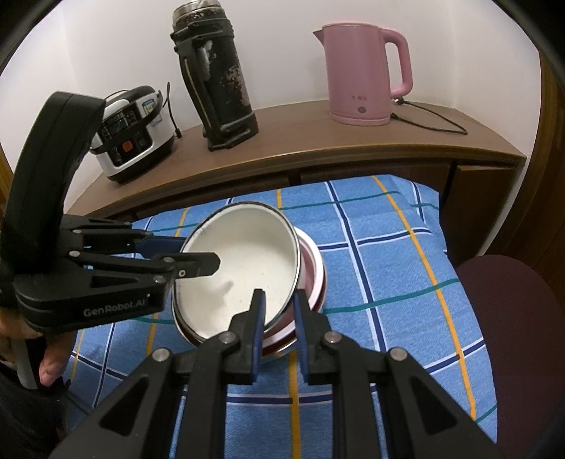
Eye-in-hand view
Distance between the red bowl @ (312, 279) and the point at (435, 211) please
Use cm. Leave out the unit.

28.2

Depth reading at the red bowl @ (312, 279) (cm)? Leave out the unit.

14.6

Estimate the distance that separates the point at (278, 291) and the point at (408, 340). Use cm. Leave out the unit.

13.0

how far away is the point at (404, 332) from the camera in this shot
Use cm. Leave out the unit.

16.0

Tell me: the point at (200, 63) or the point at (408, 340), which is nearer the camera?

point at (408, 340)

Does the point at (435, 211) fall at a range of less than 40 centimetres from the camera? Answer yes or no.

yes

